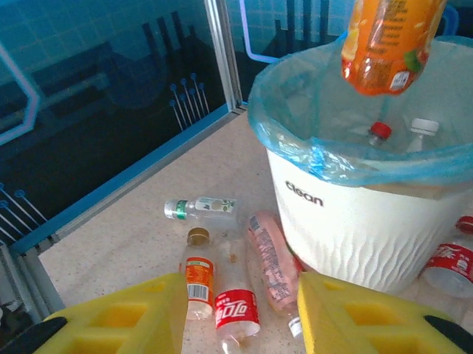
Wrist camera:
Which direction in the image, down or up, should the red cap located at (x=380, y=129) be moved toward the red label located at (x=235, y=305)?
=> Down
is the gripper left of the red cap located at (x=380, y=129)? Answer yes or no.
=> Yes
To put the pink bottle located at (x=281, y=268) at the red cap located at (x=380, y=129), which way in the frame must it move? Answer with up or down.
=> Up
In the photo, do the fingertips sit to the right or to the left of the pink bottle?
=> Left
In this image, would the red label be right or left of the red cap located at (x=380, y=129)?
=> Left
